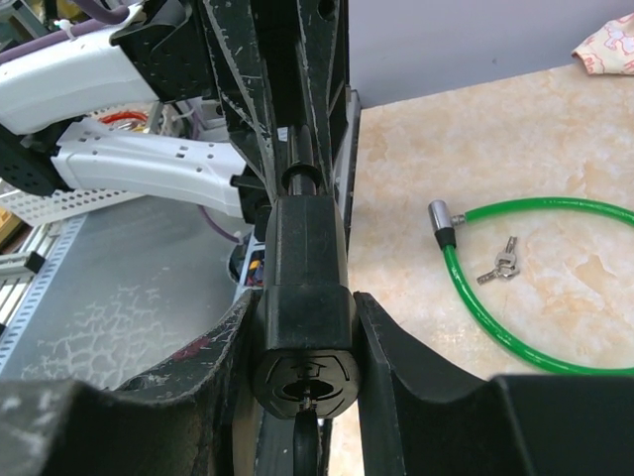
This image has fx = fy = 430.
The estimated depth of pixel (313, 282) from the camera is 11 centimetres.
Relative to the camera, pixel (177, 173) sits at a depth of 42 centimetres.
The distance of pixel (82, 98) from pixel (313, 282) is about 34 centimetres.
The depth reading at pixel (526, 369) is 36 centimetres.
